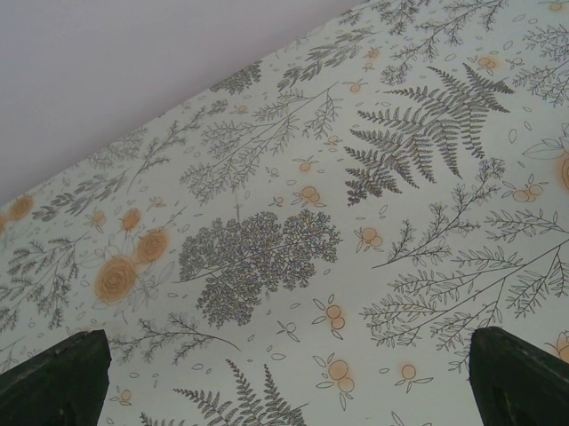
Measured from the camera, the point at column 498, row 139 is 28.3cm away.
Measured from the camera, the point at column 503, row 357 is 8.1cm away.
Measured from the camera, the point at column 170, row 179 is 35.3cm away.
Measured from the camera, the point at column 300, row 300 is 27.1cm away.
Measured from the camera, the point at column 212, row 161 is 34.9cm away.
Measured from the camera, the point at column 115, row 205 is 35.8cm away.
